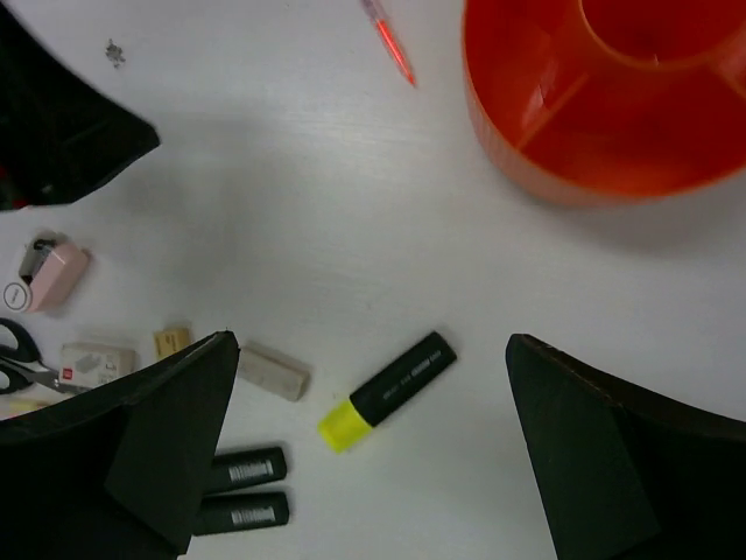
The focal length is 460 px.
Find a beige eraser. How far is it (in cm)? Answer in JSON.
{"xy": [283, 376], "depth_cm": 31.7}
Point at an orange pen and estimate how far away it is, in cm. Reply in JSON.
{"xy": [398, 57], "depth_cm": 29.8}
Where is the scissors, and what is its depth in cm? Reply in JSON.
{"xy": [21, 366], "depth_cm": 37.3}
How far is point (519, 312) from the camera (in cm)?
29.2
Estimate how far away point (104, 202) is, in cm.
35.2
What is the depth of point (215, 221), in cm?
33.3
